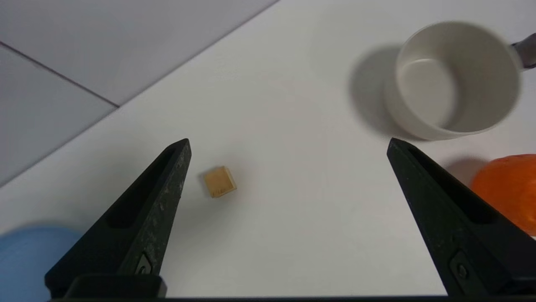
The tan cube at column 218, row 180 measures 1.1 in across.
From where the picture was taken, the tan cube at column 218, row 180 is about 11.1 in away.
